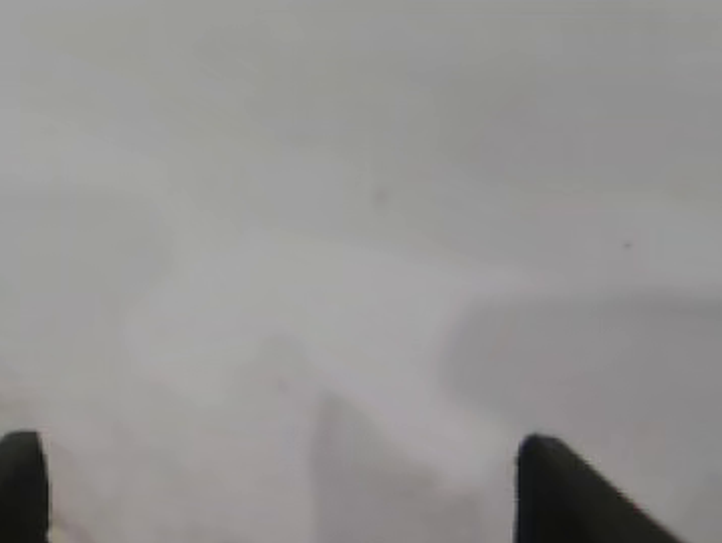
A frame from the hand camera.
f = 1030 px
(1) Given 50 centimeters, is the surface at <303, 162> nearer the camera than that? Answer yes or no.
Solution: Yes
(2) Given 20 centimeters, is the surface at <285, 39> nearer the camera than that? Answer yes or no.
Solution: No
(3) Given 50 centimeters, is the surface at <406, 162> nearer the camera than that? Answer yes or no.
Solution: Yes
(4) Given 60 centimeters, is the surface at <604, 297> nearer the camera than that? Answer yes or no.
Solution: Yes
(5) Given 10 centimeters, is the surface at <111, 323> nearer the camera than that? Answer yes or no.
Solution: No
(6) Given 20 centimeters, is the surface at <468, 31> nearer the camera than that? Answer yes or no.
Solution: No
